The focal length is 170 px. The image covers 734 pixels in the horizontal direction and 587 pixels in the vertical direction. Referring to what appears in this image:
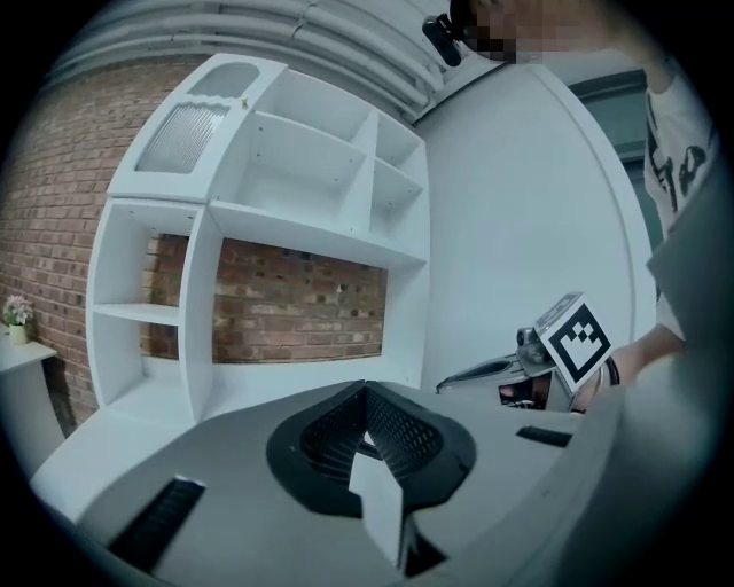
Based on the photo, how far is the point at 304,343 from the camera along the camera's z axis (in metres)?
0.693

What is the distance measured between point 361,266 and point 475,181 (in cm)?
79.8

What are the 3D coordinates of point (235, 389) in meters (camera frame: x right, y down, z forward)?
(-0.431, 0.321, 0.448)

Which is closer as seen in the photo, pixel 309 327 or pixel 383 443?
pixel 383 443

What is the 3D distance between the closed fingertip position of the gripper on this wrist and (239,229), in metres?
0.540

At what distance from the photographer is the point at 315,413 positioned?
62 mm

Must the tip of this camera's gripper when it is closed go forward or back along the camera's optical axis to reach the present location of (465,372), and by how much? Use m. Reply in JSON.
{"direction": "forward", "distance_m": 0.097}

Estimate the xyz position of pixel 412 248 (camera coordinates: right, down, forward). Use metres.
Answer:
(0.190, -0.182, 0.697)

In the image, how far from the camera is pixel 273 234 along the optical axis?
0.461 m

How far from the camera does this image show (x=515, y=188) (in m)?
0.597

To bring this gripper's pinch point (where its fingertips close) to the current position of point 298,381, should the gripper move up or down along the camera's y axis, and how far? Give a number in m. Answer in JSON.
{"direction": "down", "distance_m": 0.280}

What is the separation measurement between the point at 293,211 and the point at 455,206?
0.868 m

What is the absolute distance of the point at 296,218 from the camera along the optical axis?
0.387 m

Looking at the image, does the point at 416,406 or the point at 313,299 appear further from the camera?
the point at 313,299

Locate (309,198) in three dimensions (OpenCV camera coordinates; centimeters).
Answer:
(-23.2, -37.7, 63.5)

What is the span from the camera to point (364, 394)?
9.6 centimetres

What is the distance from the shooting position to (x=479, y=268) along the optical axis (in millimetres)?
760

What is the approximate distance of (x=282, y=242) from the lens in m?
0.534

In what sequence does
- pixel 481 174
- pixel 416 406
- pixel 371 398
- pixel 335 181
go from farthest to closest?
pixel 481 174
pixel 335 181
pixel 371 398
pixel 416 406

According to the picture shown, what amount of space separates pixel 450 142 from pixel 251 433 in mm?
1507

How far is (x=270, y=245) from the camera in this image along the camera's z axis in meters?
0.624

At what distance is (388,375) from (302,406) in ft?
2.565

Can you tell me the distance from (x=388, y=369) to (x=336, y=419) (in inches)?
30.36

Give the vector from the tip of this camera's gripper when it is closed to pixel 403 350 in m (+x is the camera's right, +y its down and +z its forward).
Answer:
(0.146, 0.194, 0.596)

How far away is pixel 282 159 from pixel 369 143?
327 mm

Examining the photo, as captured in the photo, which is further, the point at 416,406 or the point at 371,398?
the point at 371,398

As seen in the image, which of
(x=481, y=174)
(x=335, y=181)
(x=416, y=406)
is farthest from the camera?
(x=481, y=174)
